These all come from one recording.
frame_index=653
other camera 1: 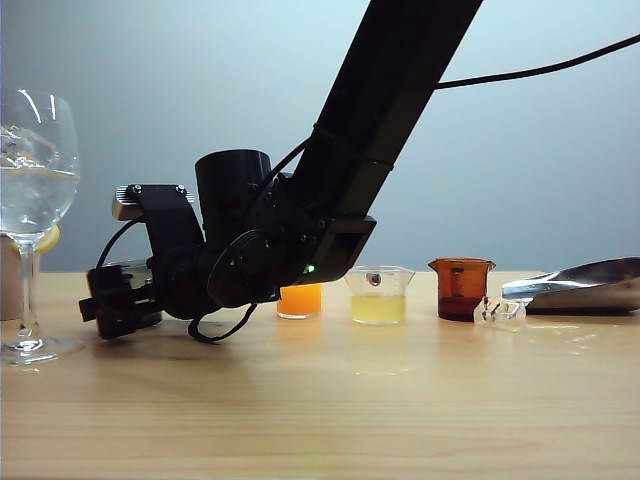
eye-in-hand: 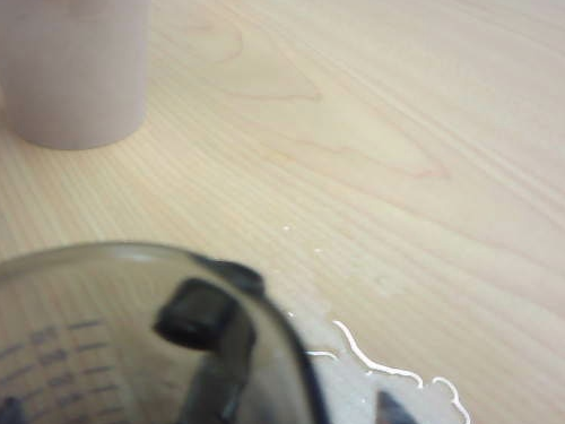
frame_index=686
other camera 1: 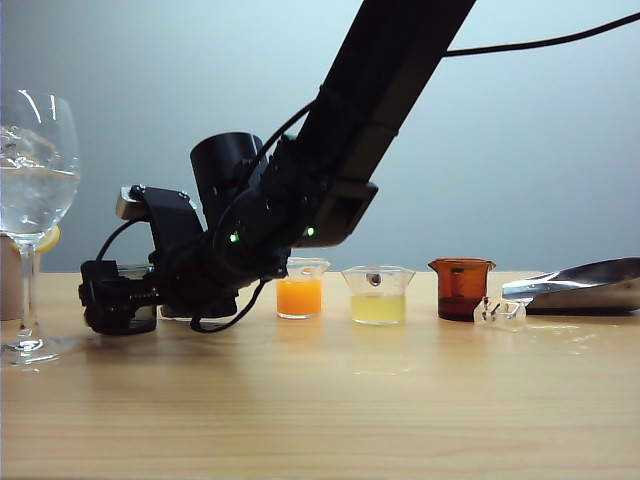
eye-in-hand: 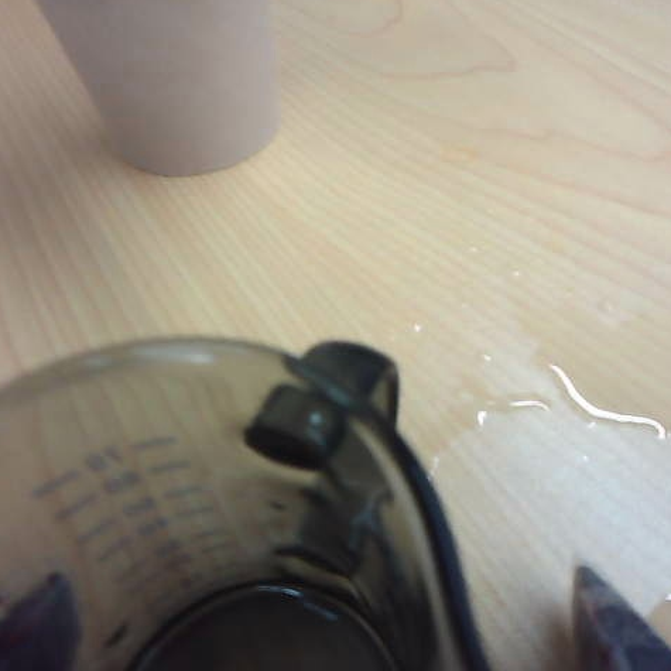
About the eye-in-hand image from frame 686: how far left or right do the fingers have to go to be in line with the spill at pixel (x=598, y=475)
right by 49 mm
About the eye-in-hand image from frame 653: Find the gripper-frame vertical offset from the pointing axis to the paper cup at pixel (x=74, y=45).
up by 37 mm
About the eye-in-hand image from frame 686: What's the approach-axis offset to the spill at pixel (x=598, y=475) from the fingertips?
28 mm
